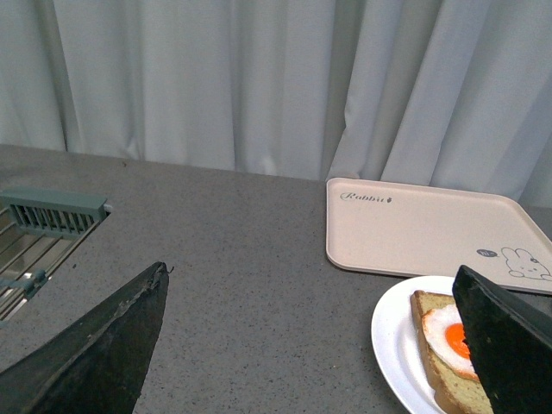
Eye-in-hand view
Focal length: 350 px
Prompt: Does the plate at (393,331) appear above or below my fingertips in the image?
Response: below

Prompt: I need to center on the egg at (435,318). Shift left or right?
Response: right

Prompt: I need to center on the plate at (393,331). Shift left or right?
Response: right

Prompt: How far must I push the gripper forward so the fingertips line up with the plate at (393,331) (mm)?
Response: about 188 millimeters

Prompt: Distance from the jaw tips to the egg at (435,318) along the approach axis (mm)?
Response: about 195 millimeters

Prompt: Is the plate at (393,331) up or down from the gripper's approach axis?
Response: down

